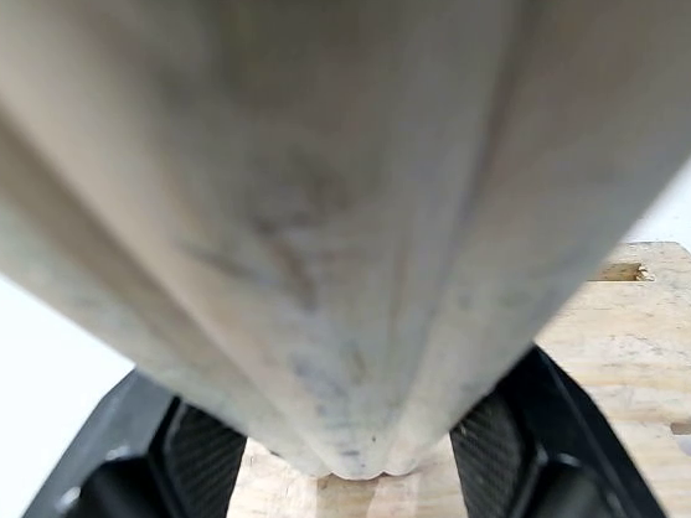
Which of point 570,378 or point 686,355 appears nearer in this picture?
point 570,378

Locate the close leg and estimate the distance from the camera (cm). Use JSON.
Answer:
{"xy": [335, 201], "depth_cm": 3.7}

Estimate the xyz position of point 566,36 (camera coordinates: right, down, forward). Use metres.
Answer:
(0.018, -0.018, 0.031)

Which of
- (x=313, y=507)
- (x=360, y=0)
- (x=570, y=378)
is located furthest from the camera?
(x=313, y=507)

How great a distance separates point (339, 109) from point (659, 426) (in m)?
0.128

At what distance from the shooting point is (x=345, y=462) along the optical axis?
3.19 inches

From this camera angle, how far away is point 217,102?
3.4cm

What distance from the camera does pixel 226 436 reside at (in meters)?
0.071

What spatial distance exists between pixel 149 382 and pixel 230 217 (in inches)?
1.60

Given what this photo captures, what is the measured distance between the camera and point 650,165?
0.036m

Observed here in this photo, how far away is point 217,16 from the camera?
3.1 centimetres

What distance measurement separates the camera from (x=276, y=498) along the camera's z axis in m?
0.100

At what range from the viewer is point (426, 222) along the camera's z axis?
3.9 centimetres

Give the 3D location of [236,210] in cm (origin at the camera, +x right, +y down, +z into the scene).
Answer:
(-1.1, -0.5, 3.8)

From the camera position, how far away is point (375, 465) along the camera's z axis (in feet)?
0.278

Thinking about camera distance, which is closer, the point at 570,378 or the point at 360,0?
the point at 360,0

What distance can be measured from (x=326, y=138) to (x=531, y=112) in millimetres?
18

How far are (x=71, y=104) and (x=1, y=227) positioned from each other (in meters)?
0.015
